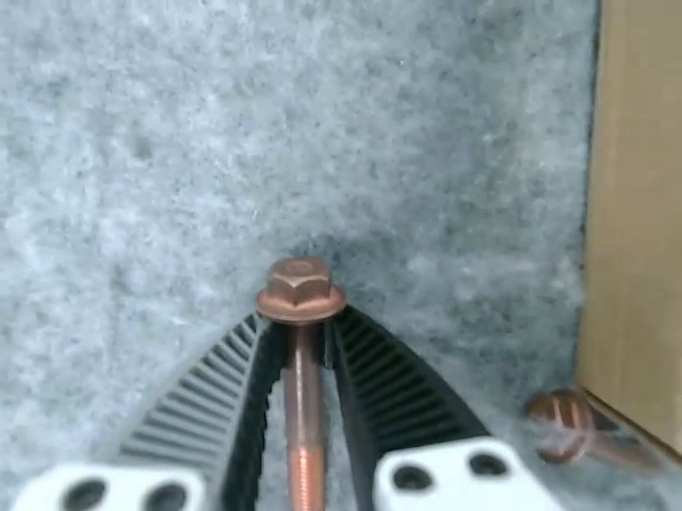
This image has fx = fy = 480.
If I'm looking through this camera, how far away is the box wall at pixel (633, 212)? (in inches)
It's about 4.5 in away.

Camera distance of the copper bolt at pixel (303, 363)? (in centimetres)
About 11.6 cm from the camera.

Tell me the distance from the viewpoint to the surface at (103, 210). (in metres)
It's roughly 0.124 m from the lens.

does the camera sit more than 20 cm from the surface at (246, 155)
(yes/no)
no

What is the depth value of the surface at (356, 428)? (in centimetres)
Around 8.6 cm.

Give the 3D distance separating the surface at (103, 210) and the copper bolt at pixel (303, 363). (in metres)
About 0.065 m, straight-line.

